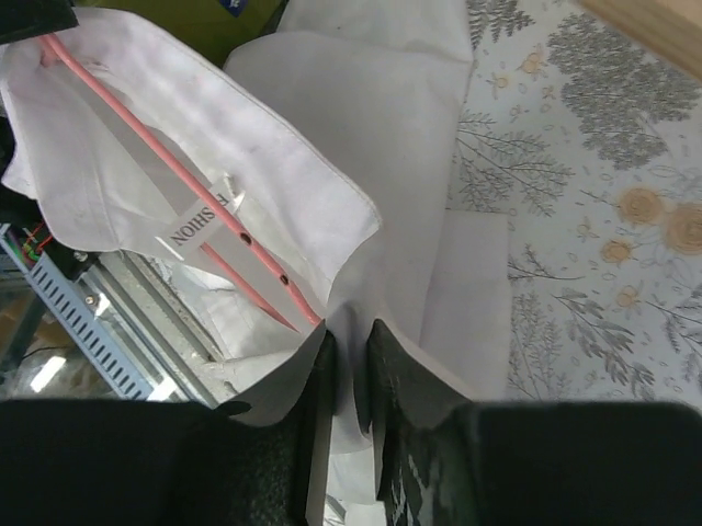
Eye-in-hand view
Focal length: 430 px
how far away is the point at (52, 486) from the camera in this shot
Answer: Seen from the camera, the point at (52, 486) lies at a depth of 0.030 metres.
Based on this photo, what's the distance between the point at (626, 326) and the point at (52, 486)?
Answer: Between the point at (626, 326) and the point at (52, 486), the distance is 0.388 metres.
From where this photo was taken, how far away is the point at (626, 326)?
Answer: The point at (626, 326) sits 0.336 metres from the camera.
